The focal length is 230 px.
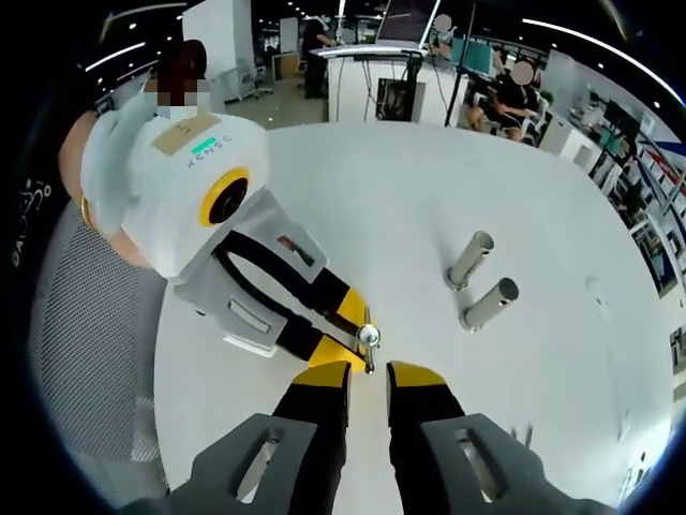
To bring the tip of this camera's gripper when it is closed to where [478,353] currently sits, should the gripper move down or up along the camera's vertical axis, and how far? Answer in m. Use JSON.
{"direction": "down", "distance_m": 0.020}

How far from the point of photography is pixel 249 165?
0.070 m

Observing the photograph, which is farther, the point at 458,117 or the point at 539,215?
the point at 458,117

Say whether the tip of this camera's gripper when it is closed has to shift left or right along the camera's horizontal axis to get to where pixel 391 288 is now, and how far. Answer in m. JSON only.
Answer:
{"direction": "right", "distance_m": 0.028}

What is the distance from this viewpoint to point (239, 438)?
4.4cm

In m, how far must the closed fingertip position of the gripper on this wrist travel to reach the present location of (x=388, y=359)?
0.051

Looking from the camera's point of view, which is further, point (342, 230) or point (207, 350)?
point (342, 230)

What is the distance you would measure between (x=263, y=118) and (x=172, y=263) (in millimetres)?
3037

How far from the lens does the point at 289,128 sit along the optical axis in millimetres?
403

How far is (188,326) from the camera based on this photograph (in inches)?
6.73

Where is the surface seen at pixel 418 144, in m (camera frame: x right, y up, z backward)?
(0.114, 0.218, -0.371)

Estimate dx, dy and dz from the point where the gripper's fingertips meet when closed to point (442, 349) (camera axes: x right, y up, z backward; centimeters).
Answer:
(6.8, -1.2, -4.8)

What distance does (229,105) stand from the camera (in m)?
2.829

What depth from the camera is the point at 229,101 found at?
2.725 metres

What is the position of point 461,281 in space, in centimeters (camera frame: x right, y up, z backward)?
(9.8, -1.9, -19.7)

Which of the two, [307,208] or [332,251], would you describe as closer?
[332,251]

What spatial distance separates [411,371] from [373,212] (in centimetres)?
19.8

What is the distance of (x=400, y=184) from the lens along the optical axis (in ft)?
0.966

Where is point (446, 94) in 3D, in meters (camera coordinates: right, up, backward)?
(0.754, 1.406, -1.427)

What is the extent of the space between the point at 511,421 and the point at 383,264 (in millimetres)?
203

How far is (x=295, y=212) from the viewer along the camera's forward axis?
0.256 meters

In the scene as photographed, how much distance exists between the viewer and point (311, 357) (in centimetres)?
11.9

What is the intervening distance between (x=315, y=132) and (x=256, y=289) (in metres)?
0.378

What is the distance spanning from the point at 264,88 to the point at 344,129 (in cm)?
402.6

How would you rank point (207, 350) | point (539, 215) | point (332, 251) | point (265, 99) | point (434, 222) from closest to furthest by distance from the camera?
point (207, 350) < point (332, 251) < point (434, 222) < point (539, 215) < point (265, 99)

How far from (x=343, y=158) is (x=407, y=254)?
198 mm

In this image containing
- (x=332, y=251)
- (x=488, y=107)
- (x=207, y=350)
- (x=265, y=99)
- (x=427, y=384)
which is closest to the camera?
(x=427, y=384)
